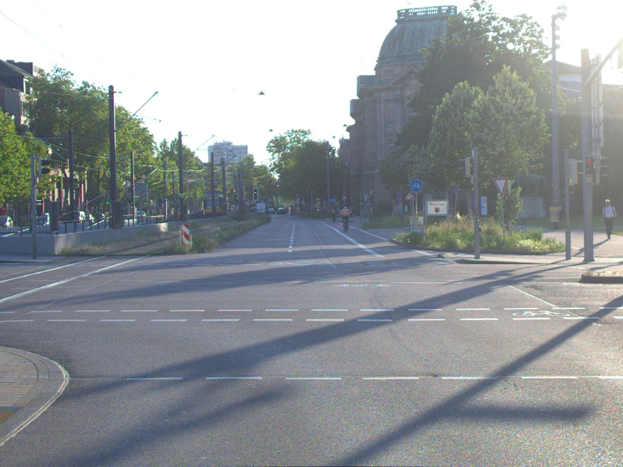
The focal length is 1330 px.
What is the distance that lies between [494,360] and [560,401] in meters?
2.87

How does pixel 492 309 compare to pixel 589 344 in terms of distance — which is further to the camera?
pixel 492 309

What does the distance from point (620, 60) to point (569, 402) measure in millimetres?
27061

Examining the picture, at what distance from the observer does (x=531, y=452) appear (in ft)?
27.4

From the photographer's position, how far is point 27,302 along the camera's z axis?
22.3 m

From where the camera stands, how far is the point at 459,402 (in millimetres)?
10580

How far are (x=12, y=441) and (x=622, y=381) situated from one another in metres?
5.68

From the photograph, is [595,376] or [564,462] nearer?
[564,462]

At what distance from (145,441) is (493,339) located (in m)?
7.50

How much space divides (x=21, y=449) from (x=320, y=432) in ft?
6.61

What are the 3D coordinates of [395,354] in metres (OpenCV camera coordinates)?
(0.89, 1.27, 14.08)

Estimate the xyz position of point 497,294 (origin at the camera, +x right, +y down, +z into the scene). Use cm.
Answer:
(327, 106, 2346)

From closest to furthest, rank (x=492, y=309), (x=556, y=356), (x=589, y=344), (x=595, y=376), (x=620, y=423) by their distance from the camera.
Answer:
(x=620, y=423) → (x=595, y=376) → (x=556, y=356) → (x=589, y=344) → (x=492, y=309)

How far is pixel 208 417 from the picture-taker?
981 centimetres

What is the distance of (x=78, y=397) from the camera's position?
430 inches

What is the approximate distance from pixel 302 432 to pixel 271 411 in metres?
0.98

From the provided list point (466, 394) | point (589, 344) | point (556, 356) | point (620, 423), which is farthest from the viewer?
point (589, 344)

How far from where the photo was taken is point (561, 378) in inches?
479

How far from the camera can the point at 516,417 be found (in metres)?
9.81

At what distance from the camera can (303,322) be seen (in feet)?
59.4

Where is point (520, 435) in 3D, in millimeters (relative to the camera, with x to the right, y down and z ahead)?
(1422, 1364, 9051)

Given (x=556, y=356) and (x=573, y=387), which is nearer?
(x=573, y=387)

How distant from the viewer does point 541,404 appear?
1049 centimetres
